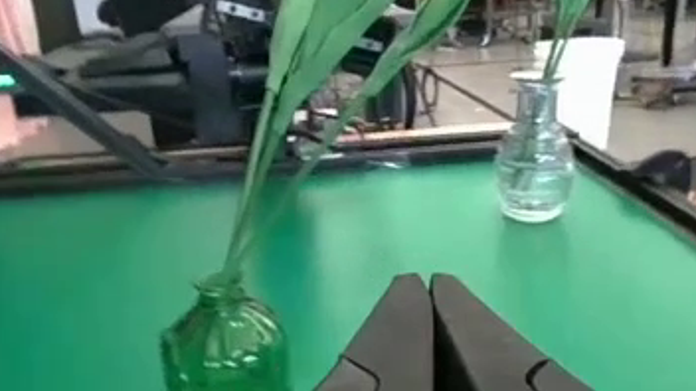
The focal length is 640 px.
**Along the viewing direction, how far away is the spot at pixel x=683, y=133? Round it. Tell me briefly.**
From the viewpoint of this photo, the spot at pixel x=683, y=133 is 381 centimeters away.

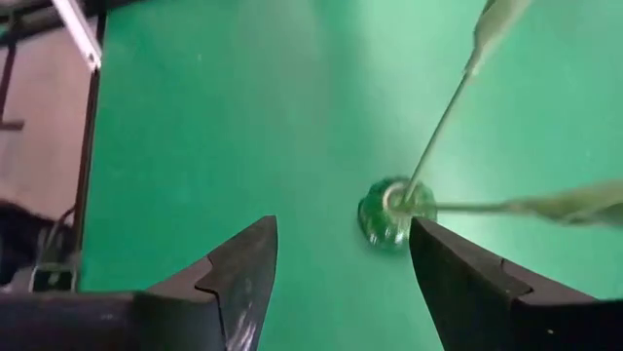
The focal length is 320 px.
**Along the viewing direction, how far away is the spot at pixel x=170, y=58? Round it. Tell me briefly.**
From the viewpoint of this photo, the spot at pixel x=170, y=58 is 44 centimeters away.

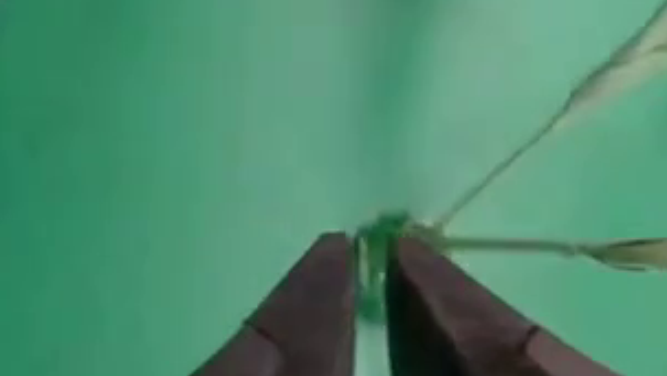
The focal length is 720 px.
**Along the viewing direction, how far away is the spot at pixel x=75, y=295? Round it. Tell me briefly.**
From the viewpoint of this photo, the spot at pixel x=75, y=295 is 45 centimeters away.

